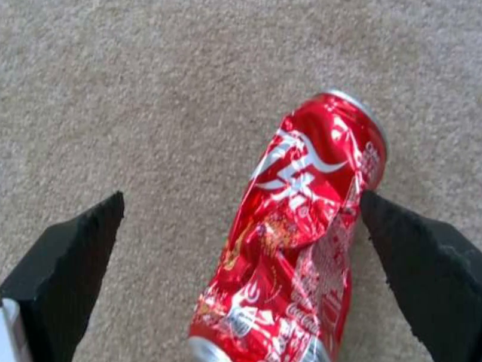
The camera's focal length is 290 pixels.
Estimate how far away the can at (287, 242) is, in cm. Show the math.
Real size ≈ 6.6 cm
Opposite edges: (231, 228), (349, 258)
Apparent size = sqrt((349 - 231)^2 + (258 - 228)^2) = 122 px
Depth = focal length * real size / apparent size = 290 * 6.6 / 122 = 15.7 cm
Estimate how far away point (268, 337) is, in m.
0.137
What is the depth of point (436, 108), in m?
0.209
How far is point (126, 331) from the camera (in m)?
0.182
